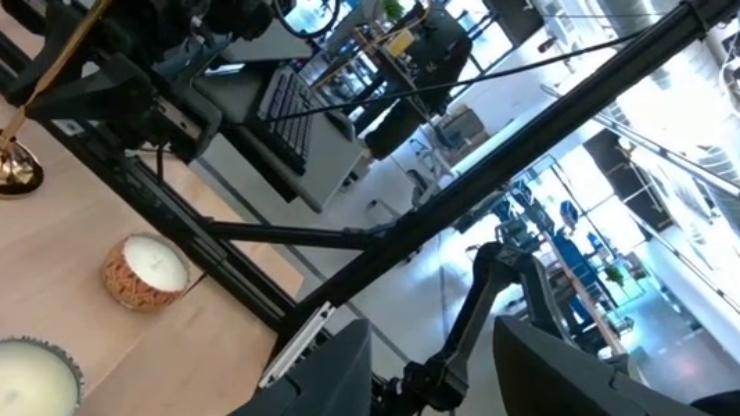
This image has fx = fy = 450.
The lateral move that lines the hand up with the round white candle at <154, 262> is 0.199 m to the left.
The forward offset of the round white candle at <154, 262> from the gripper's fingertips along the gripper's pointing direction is 0.238 m.
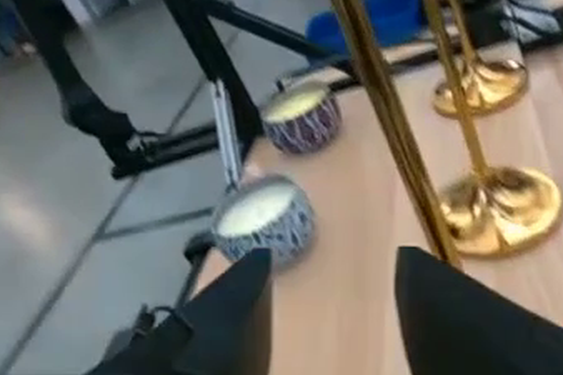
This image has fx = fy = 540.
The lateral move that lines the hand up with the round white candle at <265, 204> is 0.020 m to the left.
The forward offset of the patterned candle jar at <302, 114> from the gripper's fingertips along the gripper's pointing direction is 0.298 m.
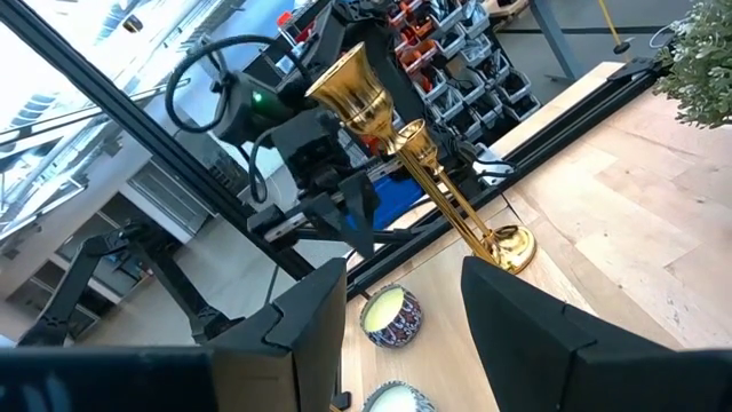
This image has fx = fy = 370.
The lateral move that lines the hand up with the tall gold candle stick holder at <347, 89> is 0.019 m to the left.
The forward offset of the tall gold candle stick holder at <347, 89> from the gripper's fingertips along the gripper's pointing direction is 0.063 m.
